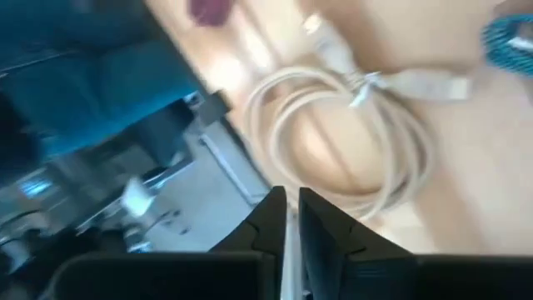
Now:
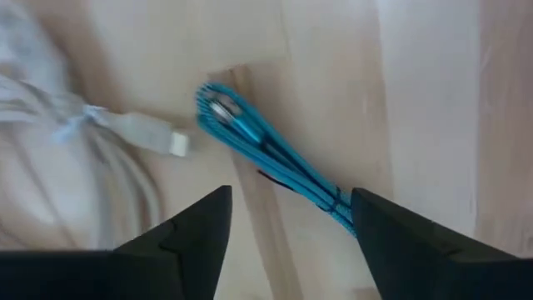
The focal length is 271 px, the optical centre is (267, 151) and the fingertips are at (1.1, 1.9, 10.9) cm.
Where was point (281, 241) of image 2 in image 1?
out of view
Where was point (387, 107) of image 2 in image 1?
out of view
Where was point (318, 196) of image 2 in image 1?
out of view
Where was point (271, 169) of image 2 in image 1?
out of view
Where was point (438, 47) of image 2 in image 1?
out of view
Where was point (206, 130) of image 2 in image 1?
[497, 66]
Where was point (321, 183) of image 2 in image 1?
out of view
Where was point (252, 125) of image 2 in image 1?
out of view
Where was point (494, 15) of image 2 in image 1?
out of view
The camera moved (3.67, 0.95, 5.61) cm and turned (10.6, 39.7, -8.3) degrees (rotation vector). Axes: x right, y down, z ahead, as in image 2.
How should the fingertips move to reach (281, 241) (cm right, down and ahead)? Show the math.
Match in image 1: out of view, so can't triangulate
Depth: about 17.4 cm
Right of the camera = (x - centre x) * depth / focal length = (281 - 267) * 17.4 / 271 = 0.9 cm
Down from the camera = (y - centre y) * depth / focal length = (241 - 151) * 17.4 / 271 = 5.8 cm
Offset = (right, down, depth) - fingertips = (0.9, 5.8, 17.4) - (1.1, 1.9, 10.9) = (-0.2, 3.9, 6.5) cm
Would the fingertips close on that exact spot? no
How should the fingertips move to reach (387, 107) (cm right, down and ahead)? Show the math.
Match in image 1: out of view, so can't triangulate
Depth: about 13.8 cm
Right of the camera = (x - centre x) * depth / focal length = (387 - 267) * 13.8 / 271 = 6.1 cm
Down from the camera = (y - centre y) * depth / focal length = (107 - 151) * 13.8 / 271 = -2.2 cm
Offset = (right, down, depth) - fingertips = (6.1, -2.2, 13.8) - (1.1, 1.9, 10.9) = (5.0, -4.1, 2.9) cm
Would the fingertips close on that exact spot? no
